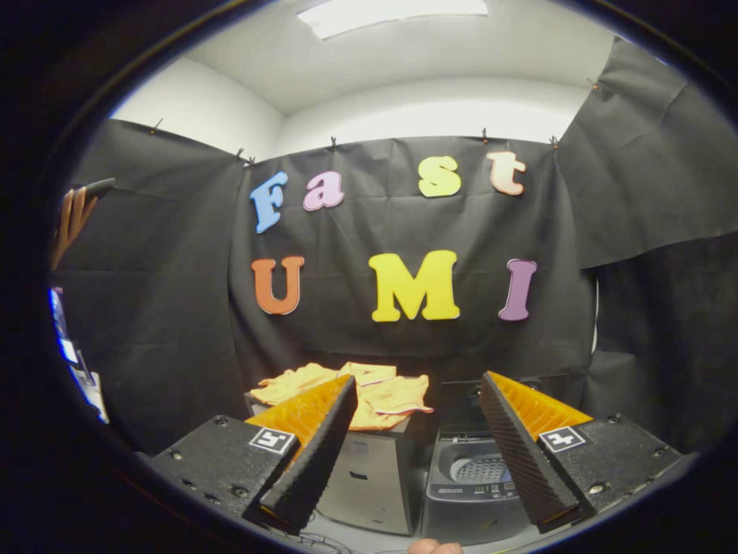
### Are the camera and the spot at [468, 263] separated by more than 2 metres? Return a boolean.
False

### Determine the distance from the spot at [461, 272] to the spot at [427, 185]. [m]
0.472 metres.

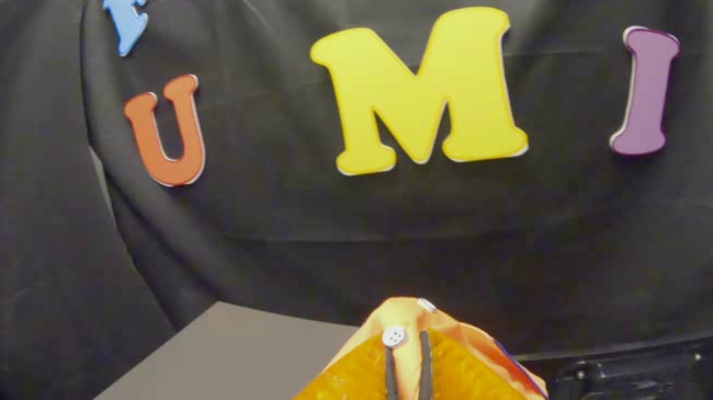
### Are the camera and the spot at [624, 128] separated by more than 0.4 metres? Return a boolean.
True

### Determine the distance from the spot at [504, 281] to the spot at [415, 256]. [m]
0.205 metres.

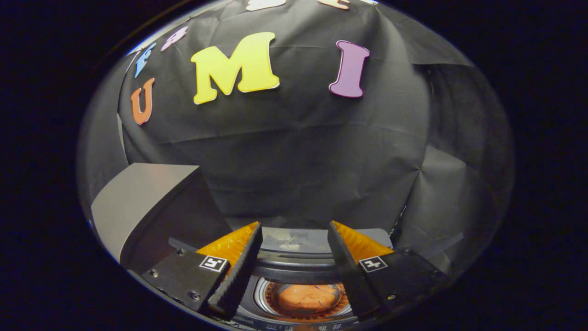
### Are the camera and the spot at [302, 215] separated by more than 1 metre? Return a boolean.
False

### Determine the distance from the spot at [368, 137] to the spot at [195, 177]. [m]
0.570 metres.

